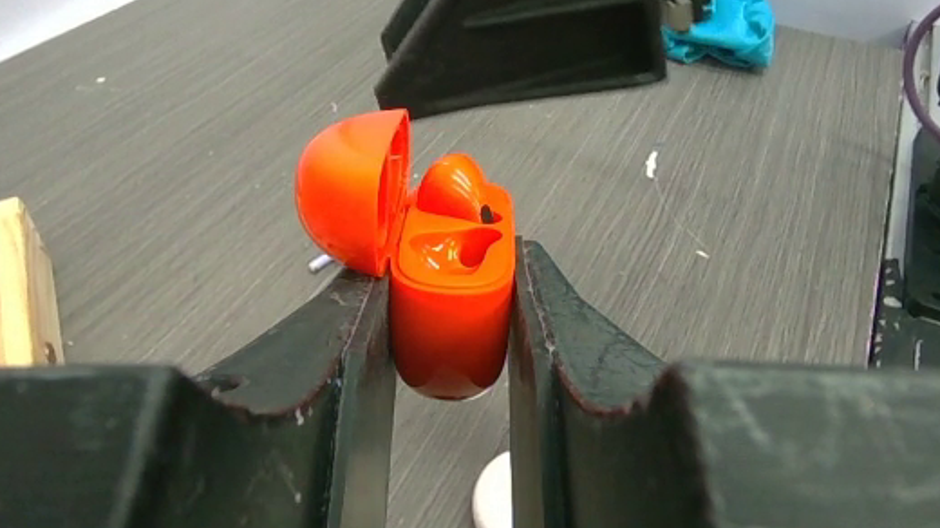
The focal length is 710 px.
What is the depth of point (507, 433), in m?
0.334
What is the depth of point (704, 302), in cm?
39.7
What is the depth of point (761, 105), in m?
0.564
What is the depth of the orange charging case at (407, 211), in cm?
12.1
